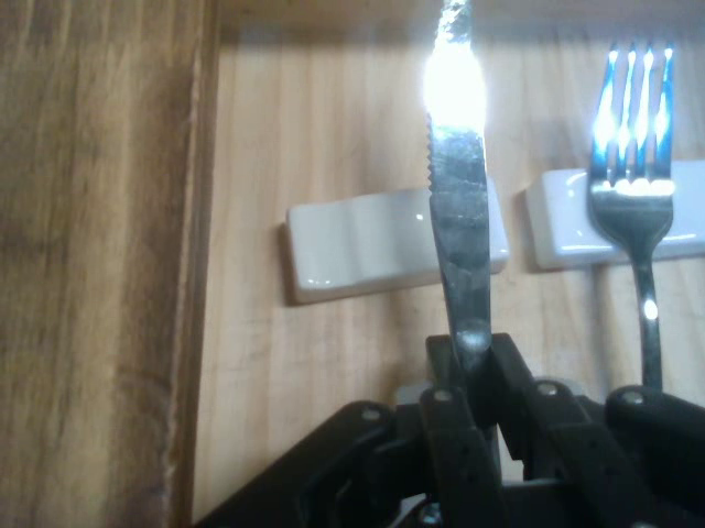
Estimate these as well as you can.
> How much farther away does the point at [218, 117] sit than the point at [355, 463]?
13.4 cm.
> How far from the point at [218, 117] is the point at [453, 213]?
12.4 cm.
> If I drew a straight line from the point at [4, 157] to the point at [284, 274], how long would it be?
11.7 cm.
